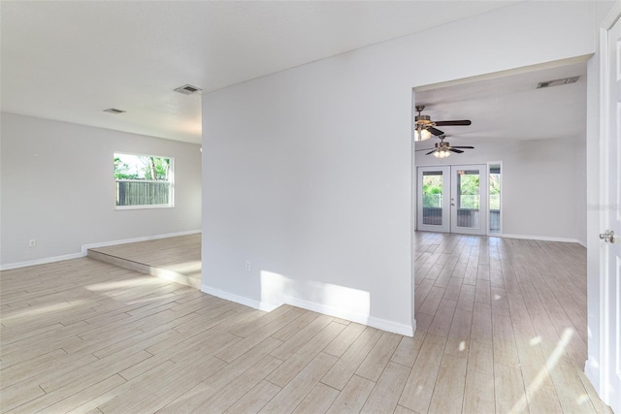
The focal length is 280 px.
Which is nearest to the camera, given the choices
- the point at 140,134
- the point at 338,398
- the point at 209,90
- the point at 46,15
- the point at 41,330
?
the point at 338,398

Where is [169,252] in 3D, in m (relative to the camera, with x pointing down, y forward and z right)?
(0.88, 5.50, -2.73)

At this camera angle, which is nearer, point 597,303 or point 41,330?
point 597,303

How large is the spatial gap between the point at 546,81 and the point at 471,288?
2528mm

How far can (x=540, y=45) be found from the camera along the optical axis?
1.85 m

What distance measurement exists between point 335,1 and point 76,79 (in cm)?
309

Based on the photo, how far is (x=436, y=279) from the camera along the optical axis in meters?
3.87

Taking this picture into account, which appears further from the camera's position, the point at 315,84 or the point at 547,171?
the point at 547,171

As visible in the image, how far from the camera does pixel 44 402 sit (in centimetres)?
172

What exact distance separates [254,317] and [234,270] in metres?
0.75

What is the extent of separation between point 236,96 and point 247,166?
85 cm

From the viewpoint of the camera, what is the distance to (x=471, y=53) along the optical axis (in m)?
2.07

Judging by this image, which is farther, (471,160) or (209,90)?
(471,160)

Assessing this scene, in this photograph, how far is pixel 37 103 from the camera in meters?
4.10

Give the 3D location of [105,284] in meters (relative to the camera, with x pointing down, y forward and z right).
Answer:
(1.10, 4.04, -2.91)

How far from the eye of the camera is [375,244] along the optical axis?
2.46m

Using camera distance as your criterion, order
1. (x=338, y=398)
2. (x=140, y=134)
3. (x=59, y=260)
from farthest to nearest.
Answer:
(x=140, y=134) > (x=59, y=260) > (x=338, y=398)

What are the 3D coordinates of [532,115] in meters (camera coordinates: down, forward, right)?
(-1.49, 4.66, 3.63)

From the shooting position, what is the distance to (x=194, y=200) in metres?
7.65

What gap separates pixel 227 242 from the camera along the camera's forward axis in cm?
349

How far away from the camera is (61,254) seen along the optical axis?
5324mm

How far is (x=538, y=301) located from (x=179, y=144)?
299 inches

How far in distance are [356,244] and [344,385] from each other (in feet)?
3.68
